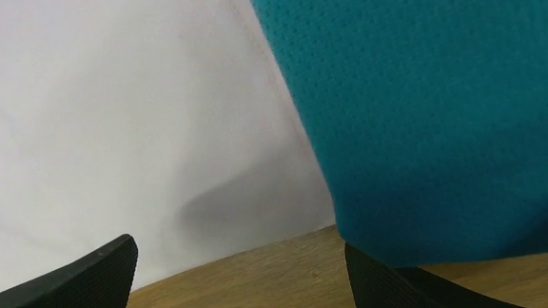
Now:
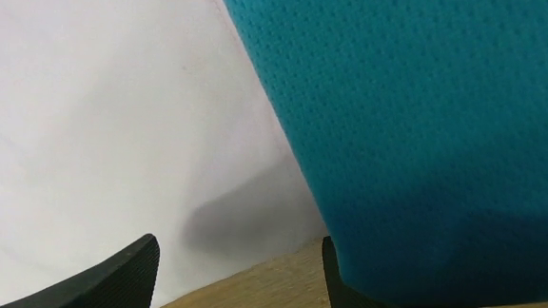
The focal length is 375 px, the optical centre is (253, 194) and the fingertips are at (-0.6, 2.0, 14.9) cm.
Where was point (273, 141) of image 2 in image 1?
[279, 121]
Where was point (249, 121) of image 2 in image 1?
[253, 101]
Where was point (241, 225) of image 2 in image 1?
[238, 205]
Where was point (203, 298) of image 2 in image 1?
[197, 272]
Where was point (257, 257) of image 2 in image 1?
[253, 238]
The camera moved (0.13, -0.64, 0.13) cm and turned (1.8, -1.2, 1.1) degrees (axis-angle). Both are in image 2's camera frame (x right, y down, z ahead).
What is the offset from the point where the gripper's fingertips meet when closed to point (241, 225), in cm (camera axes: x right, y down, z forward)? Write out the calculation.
In image 1: (238, 205)
Lens distortion: small
Corrected for the turn = (238, 205) rotated by (-1.8, 1.2, -1.1) degrees = (246, 217)
Parallax in y = 217 - 225 = -8 px, too small to triangulate
Depth ≈ 16.3 cm
Right of the camera = (x - centre x) * depth / focal length = (241 - 253) * 16.3 / 375 = -0.5 cm
Down from the camera = (y - centre y) * depth / focal length = (225 - 194) * 16.3 / 375 = 1.3 cm
Offset = (right, down, depth) - fingertips = (-0.5, 1.3, 16.3) - (-0.6, 2.0, 14.9) = (0.1, -0.7, 1.4) cm
If I closed now, would that point be between the fingertips? maybe
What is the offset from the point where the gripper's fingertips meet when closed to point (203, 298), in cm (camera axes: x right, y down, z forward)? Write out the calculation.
In image 1: (197, 272)
Lens distortion: small
Corrected for the turn = (197, 272) rotated by (-1.8, 1.2, -1.1) degrees = (206, 285)
Parallax in y = 285 - 298 = -13 px
Pixels from centre = 285 - 194 = 91 px
Depth = (focal length * move down - pixels from centre * move ahead) / parallax = (375 * (-0.64) - 91 * 0.13) / (-13) = (-240 - 11.83) / (-13) = -251.83 / (-13) = 19.4 cm
Right of the camera = (x - centre x) * depth / focal length = (203 - 253) * 19.4 / 375 = -2.6 cm
Down from the camera = (y - centre y) * depth / focal length = (298 - 194) * 19.4 / 375 = 5.4 cm
Offset = (right, down, depth) - fingertips = (-2.6, 5.4, 19.4) - (-0.6, 2.0, 14.9) = (-2.0, 3.4, 4.5) cm
If I closed now, would that point be between the fingertips? no
